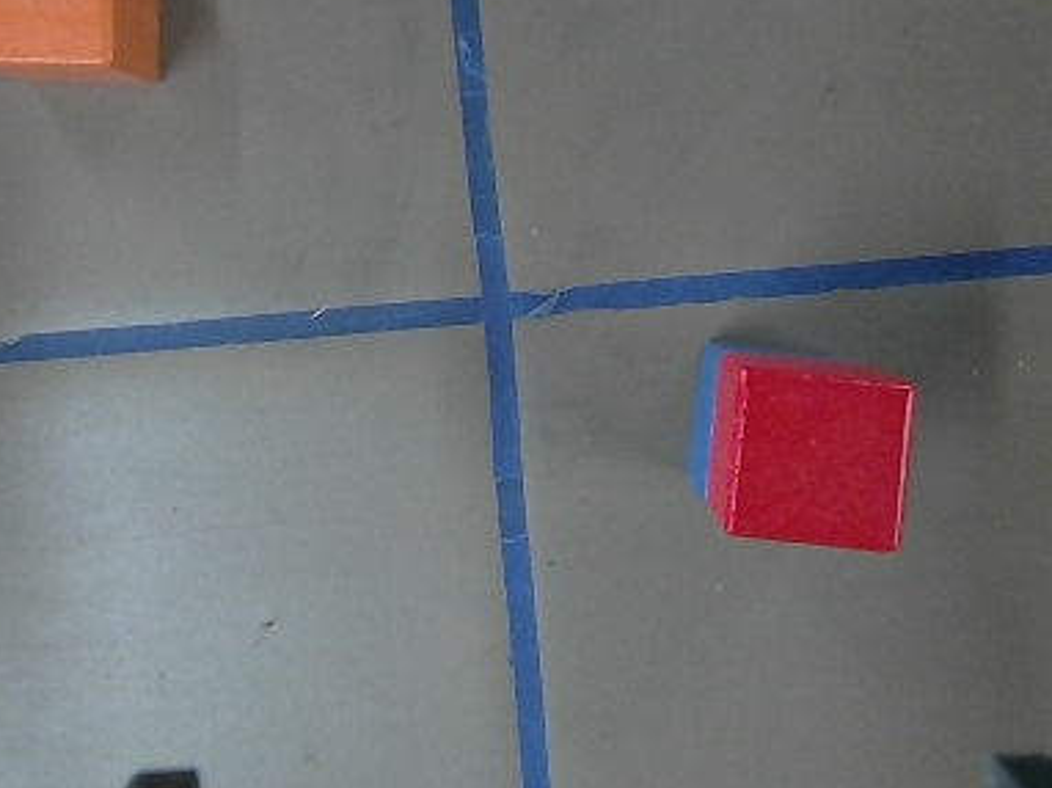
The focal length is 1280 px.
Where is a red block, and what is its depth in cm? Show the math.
Location: (811, 439)
Edge pixels: (794, 542), (814, 361)
Size in the image = √((814 − 794)² + (542 − 361)²) = 182 px
True size ≈ 5.1 cm
Depth = focal length × true size / size in the image = 1280 × 5.1 / 182 = 35.9 cm
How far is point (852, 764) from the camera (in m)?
0.462
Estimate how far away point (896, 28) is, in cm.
44.4
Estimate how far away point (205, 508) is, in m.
0.471
